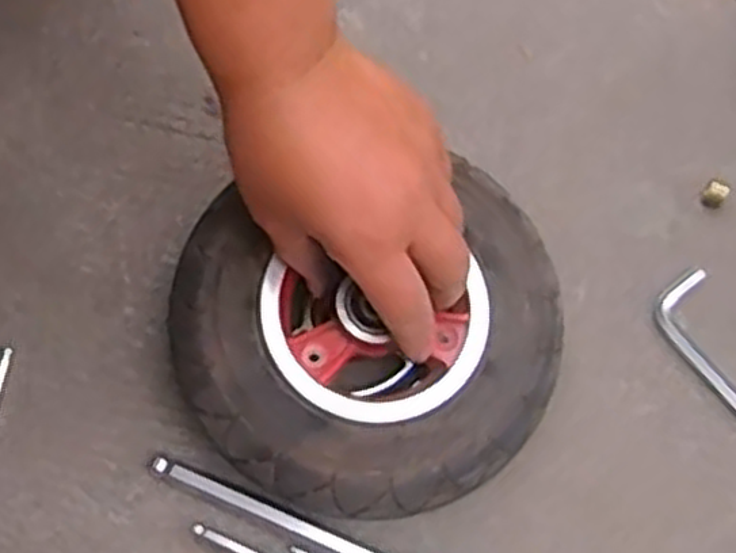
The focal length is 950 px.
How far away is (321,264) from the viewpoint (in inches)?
16.41

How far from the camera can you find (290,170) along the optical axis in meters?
0.363

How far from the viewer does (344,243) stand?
0.374m

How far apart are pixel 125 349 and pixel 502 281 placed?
195mm

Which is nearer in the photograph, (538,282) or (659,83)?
(538,282)

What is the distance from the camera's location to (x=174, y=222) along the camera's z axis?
50.9 centimetres

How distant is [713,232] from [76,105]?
356 mm

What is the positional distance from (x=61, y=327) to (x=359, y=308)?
16.7 cm

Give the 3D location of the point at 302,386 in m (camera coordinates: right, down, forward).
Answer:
(-0.029, 0.050, 0.427)

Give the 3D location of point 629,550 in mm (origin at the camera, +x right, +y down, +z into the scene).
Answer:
(125, 131, 455)

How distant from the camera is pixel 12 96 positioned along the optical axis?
52.4 centimetres

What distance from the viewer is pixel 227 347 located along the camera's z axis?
0.424m

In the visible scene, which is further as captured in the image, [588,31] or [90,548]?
[588,31]

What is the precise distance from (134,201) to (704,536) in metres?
0.337

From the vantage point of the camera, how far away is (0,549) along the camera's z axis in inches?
18.04

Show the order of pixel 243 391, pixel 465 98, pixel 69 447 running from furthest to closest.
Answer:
pixel 465 98 > pixel 69 447 > pixel 243 391

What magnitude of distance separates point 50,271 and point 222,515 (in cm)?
15.8

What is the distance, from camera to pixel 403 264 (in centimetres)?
38.7

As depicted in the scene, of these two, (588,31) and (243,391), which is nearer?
(243,391)

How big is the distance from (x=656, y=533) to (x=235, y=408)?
0.212 m

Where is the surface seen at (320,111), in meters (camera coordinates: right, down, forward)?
(-0.018, -0.063, 0.362)

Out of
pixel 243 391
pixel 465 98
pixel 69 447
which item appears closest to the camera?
pixel 243 391

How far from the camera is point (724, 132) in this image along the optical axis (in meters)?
0.524
